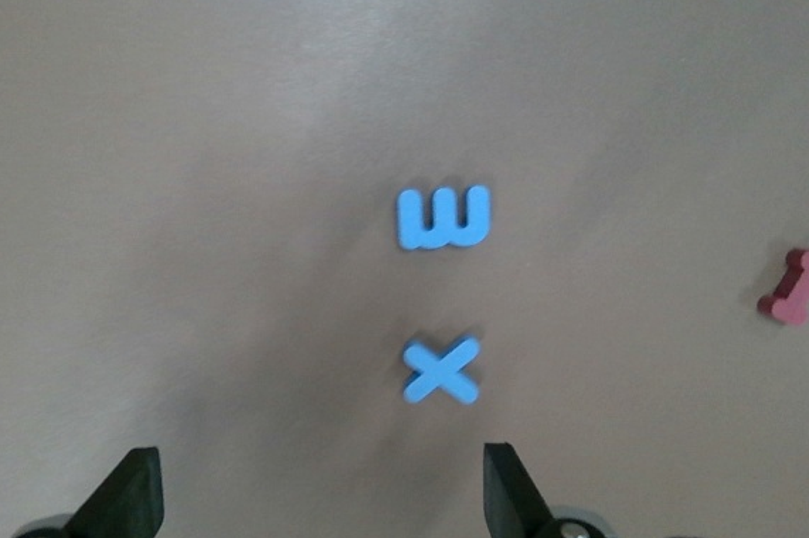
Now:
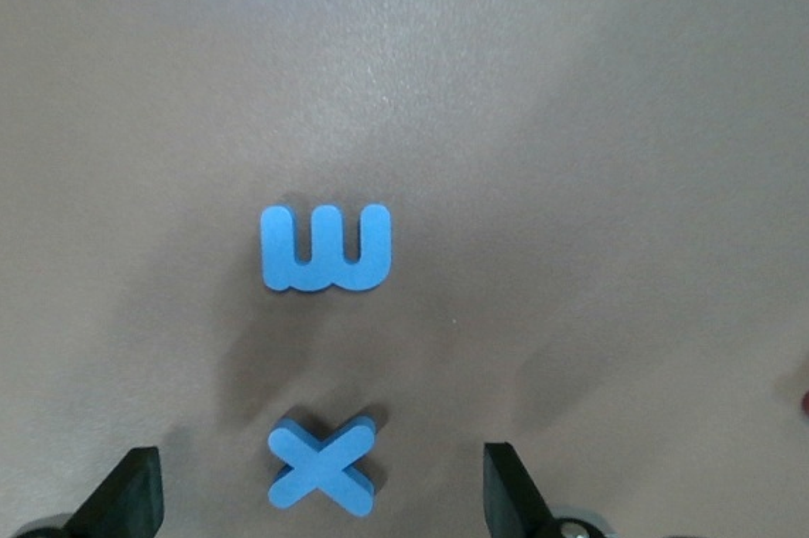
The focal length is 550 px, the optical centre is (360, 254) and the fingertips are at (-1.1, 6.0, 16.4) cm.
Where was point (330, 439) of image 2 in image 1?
[448, 351]
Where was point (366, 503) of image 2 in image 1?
[472, 393]
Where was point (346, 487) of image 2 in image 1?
[458, 384]
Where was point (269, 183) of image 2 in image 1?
[400, 173]
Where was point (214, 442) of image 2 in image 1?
[363, 358]
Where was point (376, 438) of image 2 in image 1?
[480, 347]
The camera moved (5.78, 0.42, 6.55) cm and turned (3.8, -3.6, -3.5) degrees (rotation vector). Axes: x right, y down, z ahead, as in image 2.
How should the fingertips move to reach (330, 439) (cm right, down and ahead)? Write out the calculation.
Same point in image 1: (448, 351)
Lens distortion: small
Without the rotation = (448, 351) rotated by (-3.8, 3.6, 3.5) degrees = (478, 397)
Disparity in x = 478 - 330 = 148 px
Pixels from centre = 478 - 360 = 118 px
Depth = (focal length · move right - pixels from centre · move ahead) / disparity = (550 · 5.78 - 118 · 6.55) / 148 = (3179 - 772.9) / 148 = 2406.1 / 148 = 16.3 cm
Right of the camera = (x - centre x) · depth / focal length = (330 - 360) · 16.3 / 550 = -0.9 cm
Down from the camera = (y - centre y) · depth / focal length = (439 - 254) · 16.3 / 550 = 5.5 cm
Offset = (right, down, depth) - fingertips = (-0.9, 5.5, 16.3) - (-1.1, 6.0, 16.4) = (0.2, -0.5, -0.1) cm
If I closed now, would that point be between the fingertips? yes
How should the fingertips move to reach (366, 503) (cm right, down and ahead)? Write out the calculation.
Same point in image 1: (472, 393)
Lens distortion: small
Without the rotation = (472, 393) rotated by (-3.8, 3.6, 3.5) degrees = (501, 443)
Disparity in x = 501 - 366 = 135 px
Pixels from centre = 501 - 360 = 141 px
Depth = (focal length · move right - pixels from centre · move ahead) / disparity = (550 · 5.78 - 141 · 6.55) / 135 = (3179 - 923.55) / 135 = 2255.45 / 135 = 16.7 cm
Right of the camera = (x - centre x) · depth / focal length = (366 - 360) · 16.7 / 550 = 0.2 cm
Down from the camera = (y - centre y) · depth / focal length = (503 - 254) · 16.7 / 550 = 7.6 cm
Offset = (right, down, depth) - fingertips = (0.2, 7.6, 16.7) - (-1.1, 6.0, 16.4) = (1.3, 1.6, 0.3) cm
If I closed now, would that point be between the fingertips? maybe
